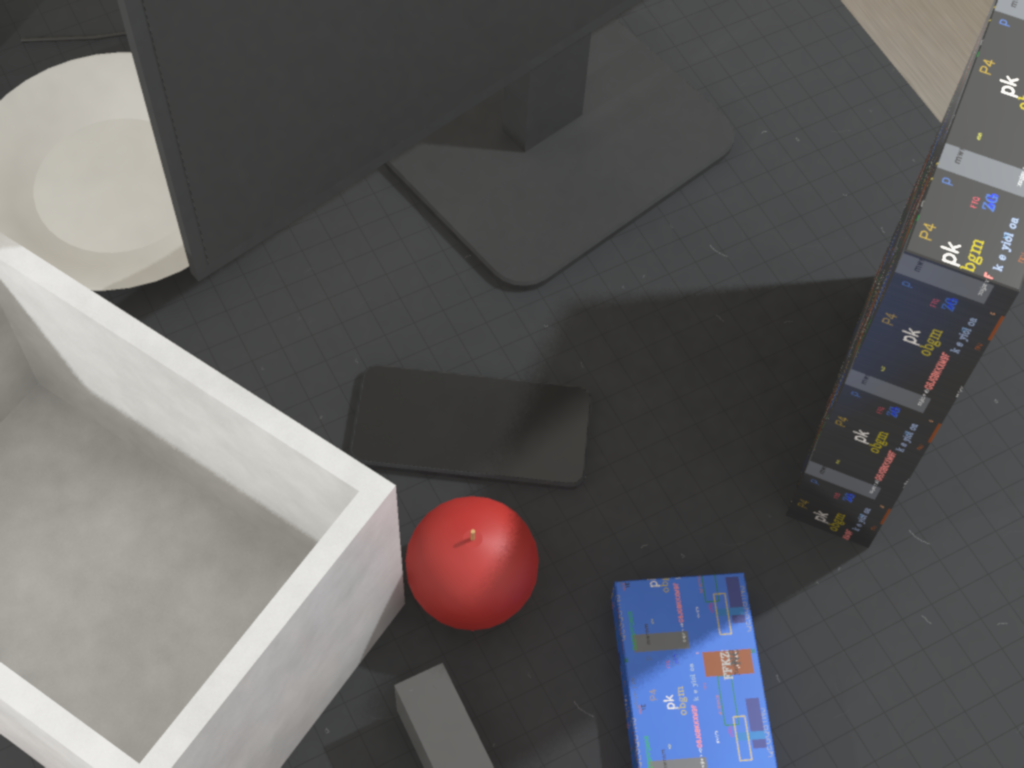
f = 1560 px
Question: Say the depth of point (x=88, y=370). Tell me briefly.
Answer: About 0.934 m.

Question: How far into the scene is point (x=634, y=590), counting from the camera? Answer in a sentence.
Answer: Its depth is about 0.942 m.

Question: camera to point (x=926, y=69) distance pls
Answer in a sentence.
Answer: That's 2.281 m.

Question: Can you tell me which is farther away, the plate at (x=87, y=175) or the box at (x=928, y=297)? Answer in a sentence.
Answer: I think the plate.

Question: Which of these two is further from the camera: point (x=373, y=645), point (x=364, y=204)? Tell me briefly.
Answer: Point (x=364, y=204), by depth.

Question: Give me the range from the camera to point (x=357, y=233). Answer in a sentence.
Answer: Point (x=357, y=233) sits about 1.092 m away.

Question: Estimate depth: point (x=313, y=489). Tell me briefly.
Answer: Somewhere near 0.852 m.

